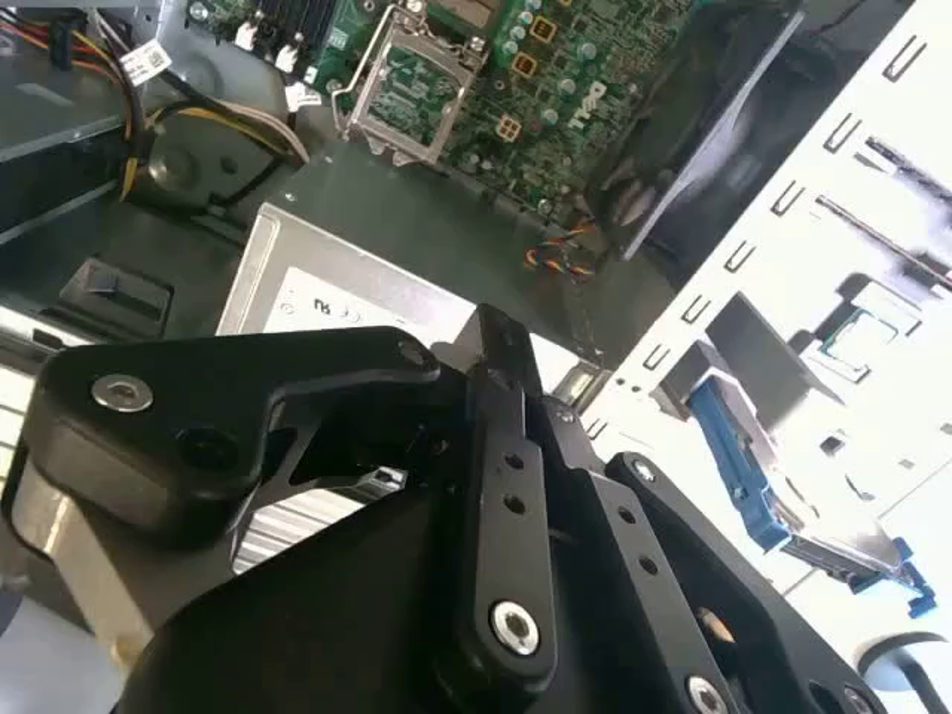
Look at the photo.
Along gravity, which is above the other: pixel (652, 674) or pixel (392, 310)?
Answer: Pixel (652, 674).
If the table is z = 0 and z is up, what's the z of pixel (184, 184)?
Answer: 0.0 inches.
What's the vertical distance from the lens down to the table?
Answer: 13.5 inches.
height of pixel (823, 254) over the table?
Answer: 0.0 inches.
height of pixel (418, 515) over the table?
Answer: 11.3 inches.
